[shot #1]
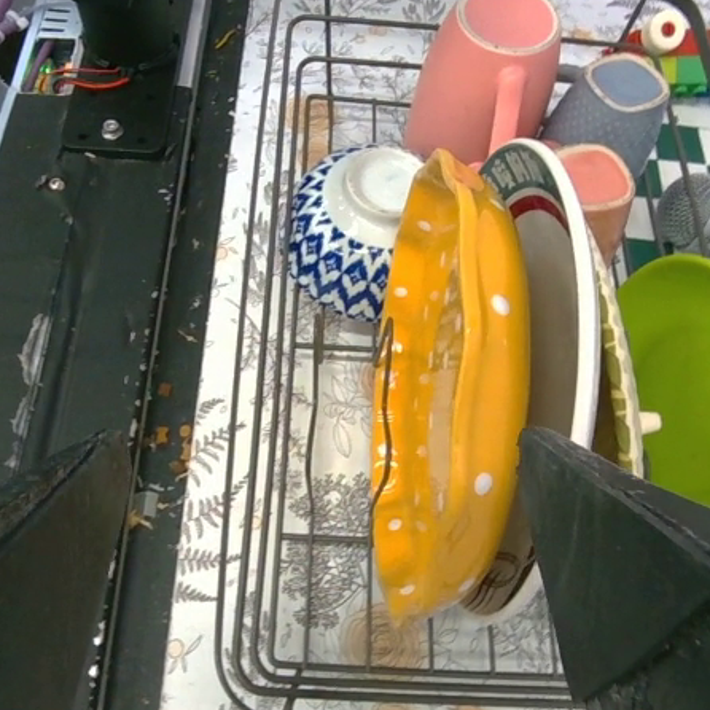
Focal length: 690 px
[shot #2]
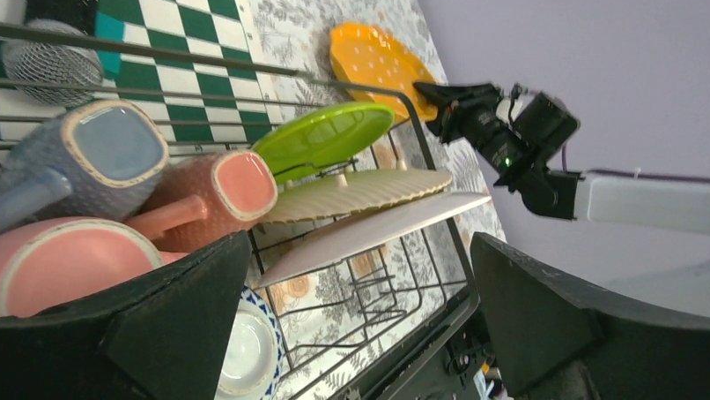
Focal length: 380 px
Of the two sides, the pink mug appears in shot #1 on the right.
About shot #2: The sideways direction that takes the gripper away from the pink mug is right.
